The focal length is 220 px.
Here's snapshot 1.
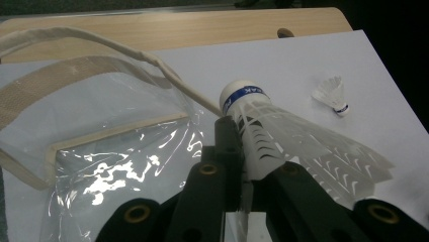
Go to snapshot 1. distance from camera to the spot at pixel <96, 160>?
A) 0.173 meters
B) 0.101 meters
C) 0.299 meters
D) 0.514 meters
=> C
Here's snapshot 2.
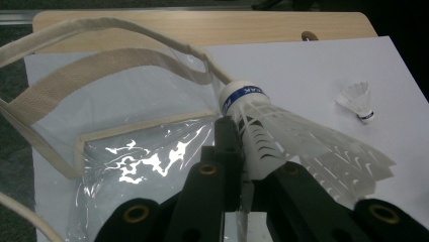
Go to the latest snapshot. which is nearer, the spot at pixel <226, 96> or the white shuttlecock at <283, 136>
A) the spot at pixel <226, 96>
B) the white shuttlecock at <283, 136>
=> B
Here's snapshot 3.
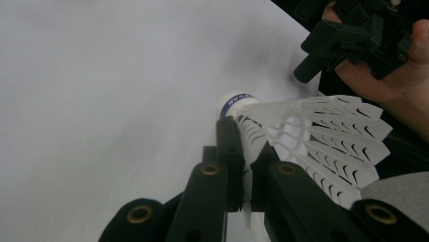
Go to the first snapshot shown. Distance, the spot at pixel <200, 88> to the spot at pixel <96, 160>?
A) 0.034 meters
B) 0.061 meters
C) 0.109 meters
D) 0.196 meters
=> D
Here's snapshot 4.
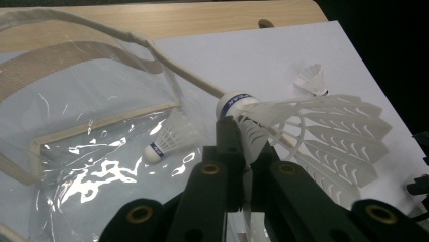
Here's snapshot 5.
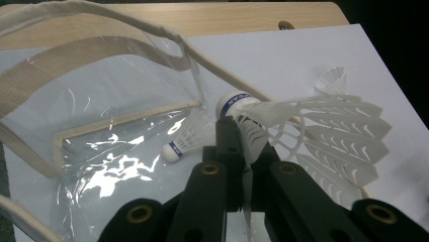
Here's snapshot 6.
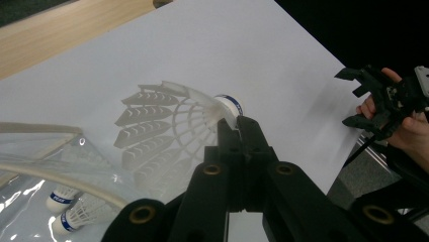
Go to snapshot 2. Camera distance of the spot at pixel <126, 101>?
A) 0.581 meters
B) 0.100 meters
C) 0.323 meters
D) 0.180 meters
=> C
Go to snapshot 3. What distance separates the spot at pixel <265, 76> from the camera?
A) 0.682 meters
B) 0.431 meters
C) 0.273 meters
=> C
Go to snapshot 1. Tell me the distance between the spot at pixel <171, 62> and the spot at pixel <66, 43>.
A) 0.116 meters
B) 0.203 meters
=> B
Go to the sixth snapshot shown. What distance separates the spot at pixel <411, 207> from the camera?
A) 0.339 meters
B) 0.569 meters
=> B
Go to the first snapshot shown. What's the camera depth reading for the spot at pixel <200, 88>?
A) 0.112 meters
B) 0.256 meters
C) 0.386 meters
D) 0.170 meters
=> C
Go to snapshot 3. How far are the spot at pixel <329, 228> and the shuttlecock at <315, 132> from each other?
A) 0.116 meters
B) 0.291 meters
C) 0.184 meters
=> A
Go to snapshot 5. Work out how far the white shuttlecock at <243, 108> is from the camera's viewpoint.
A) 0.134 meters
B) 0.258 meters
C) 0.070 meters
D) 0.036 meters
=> A
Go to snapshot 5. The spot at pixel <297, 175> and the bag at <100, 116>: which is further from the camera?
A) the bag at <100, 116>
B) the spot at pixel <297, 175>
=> A
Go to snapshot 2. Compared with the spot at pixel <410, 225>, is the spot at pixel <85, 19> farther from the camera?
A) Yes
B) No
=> A
